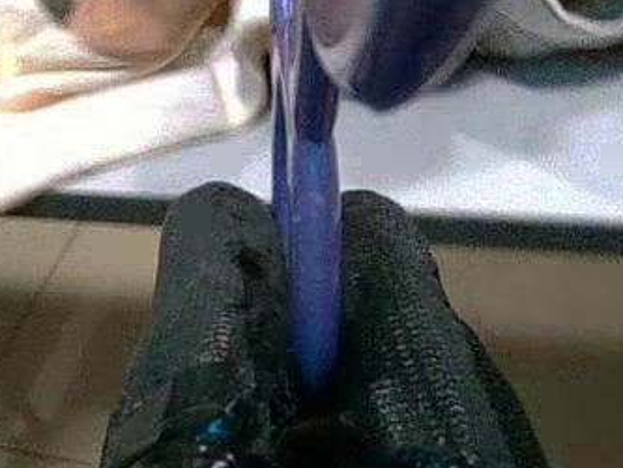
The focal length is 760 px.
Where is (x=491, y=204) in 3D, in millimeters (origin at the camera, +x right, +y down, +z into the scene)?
(59, -10, 262)

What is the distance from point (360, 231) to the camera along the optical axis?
80 mm

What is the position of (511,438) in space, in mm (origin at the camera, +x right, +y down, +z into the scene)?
(16, 16, 64)

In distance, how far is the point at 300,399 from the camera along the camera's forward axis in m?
0.067

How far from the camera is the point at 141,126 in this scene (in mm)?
296

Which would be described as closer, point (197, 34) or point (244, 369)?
point (244, 369)

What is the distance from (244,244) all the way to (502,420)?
29mm

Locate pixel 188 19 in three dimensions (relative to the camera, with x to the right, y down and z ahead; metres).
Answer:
(-0.049, -0.084, 0.289)

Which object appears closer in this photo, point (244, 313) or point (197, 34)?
point (244, 313)

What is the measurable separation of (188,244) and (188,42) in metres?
0.240

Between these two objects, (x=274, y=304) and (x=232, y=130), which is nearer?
(x=274, y=304)

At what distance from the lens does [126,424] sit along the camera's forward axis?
0.203 ft

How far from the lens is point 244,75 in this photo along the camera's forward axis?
0.296m

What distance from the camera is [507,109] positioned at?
296mm

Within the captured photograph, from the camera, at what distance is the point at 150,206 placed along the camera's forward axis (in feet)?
0.932

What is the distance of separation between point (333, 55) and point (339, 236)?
0.019 meters

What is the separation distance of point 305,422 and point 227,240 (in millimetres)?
20

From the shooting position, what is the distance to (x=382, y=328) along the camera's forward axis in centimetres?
6.8

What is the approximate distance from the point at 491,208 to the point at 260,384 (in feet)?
0.685

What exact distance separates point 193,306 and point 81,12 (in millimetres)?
273

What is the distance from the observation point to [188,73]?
0.301 m
